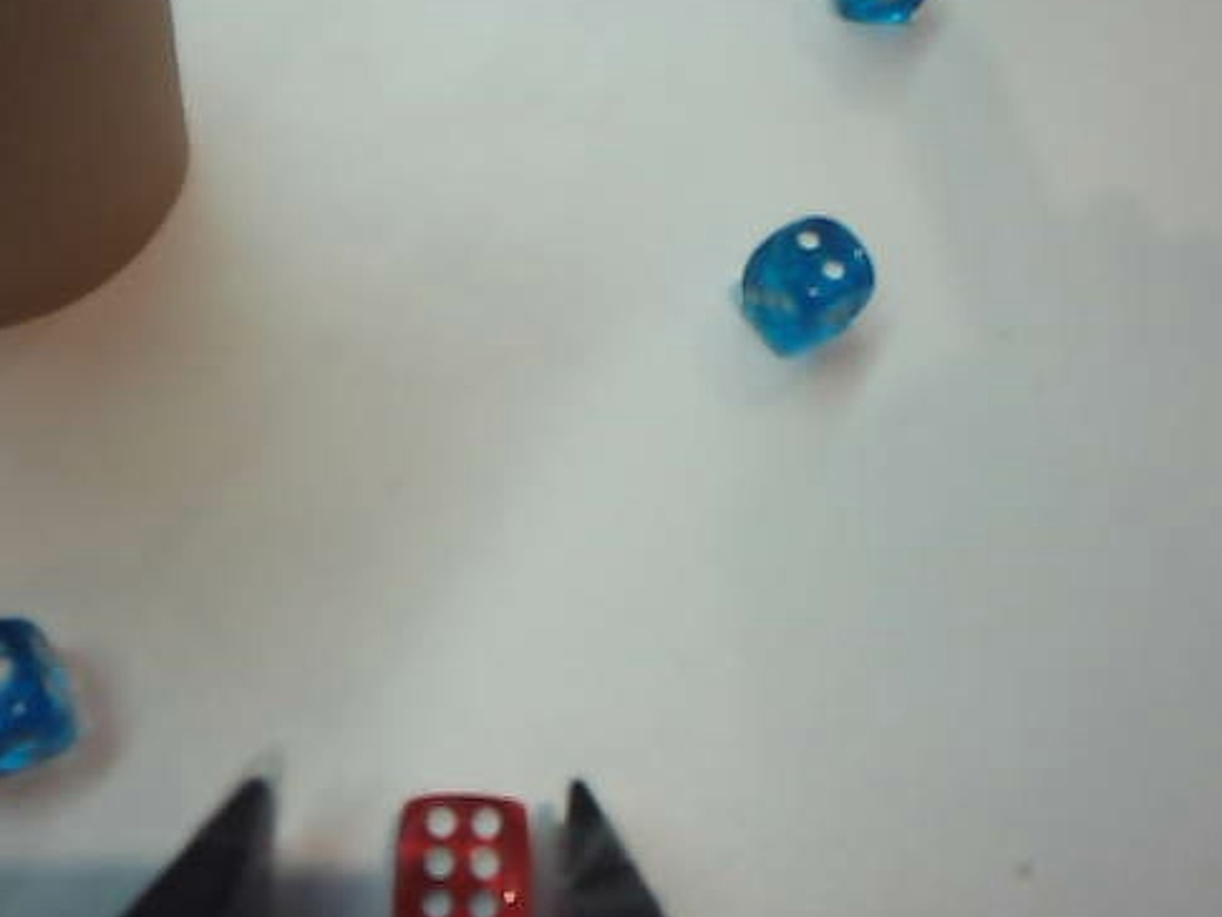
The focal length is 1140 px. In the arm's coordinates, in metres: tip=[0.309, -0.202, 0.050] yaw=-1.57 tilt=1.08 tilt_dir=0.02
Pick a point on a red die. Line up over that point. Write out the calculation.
Red die: pixel (462, 893)
Where the gripper would land: (420, 841)
Error right in the picture ≈ 0.004 m
Error up in the picture ≈ -0.004 m
Picture right, in the arm's axes = (cos(yaw), sin(yaw)) = (cos(-1.57), sin(-1.57)) = (0.001, -1.000)
Picture up, in the arm's axes = (-sin(yaw), cos(yaw)) = (1.000, 0.001)
Move = error right × picture right + error up × picture up = 0.004 × (0.001, -1.000) + (-0.004) × (1.000, 0.001) = (-0.004, -0.004) m
Target = tip + move = (0.309, -0.202) + (-0.004, -0.004) = (0.305, -0.206) m
Distance to move = √((-0.004)² + (-0.004)²) = 0.006 m
Lined up before moving (within 0.02 m)? 0.006 < 0.02, so yes
